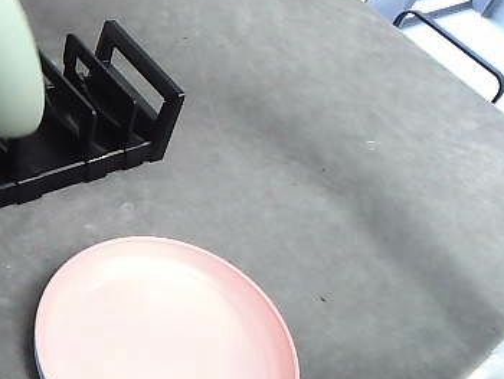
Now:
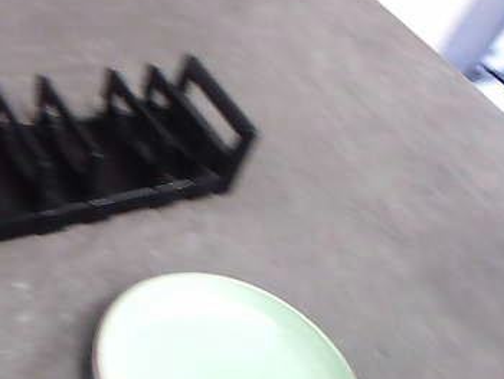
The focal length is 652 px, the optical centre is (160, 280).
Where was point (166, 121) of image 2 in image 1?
[91, 92]
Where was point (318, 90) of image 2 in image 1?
[244, 46]
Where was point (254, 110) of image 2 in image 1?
[182, 72]
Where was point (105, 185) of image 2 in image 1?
[33, 162]
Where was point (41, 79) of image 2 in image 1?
out of view
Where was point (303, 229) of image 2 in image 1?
[238, 189]
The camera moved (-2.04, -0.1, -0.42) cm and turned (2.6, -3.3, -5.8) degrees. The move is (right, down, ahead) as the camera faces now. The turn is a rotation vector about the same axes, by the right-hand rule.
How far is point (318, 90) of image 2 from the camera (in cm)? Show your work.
Match in image 1: (244, 46)
Lens distortion: small
Without the rotation = (244, 46) rotated by (-2.6, 3.3, 5.8) degrees = (303, 88)
Shift in x = 303 - 318 = -15 px
Pixels from centre = 303 - 160 = 143 px
Depth = (focal length · move right - pixels from centre · move ahead) / shift = (652 · (-2.04) - 143 · (-0.42)) / (-15) = (-1330.08 - (-60.06)) / (-15) = -1270.02 / (-15) = 84.7 cm
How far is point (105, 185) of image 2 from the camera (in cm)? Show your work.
Match in image 1: (33, 162)
Lens distortion: small
Without the rotation = (33, 162) rotated by (-2.6, 3.3, 5.8) degrees = (83, 183)
Shift in x = 83 - 105 = -22 px
Pixels from centre = 83 - 160 = -77 px
Depth = (focal length · move right - pixels from centre · move ahead) / shift = (652 · (-2.04) - (-77) · (-0.42)) / (-22) = (-1330.08 - 32.34) / (-22) = -1362.42 / (-22) = 61.9 cm
